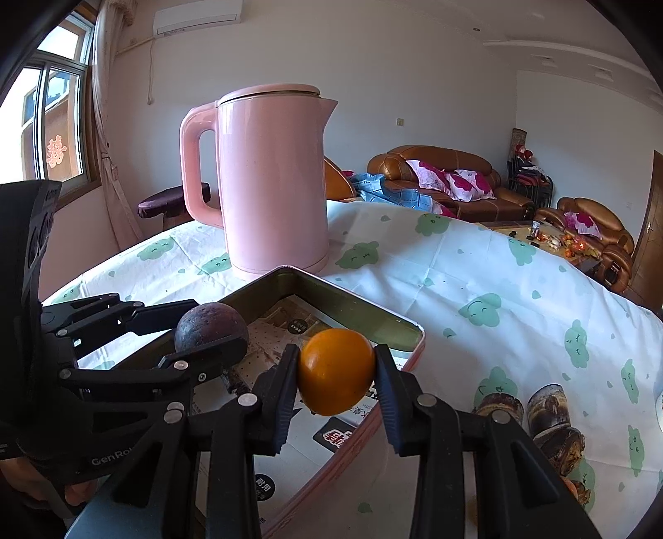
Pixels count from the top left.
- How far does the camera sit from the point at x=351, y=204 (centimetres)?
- 39.2 centimetres
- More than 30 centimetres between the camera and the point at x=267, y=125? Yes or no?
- No
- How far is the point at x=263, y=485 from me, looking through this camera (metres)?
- 0.116 metres
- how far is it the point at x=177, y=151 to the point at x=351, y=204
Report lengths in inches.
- 86.2 inches
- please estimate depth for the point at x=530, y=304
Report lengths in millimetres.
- 247 millimetres
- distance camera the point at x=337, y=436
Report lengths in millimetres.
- 147 millimetres
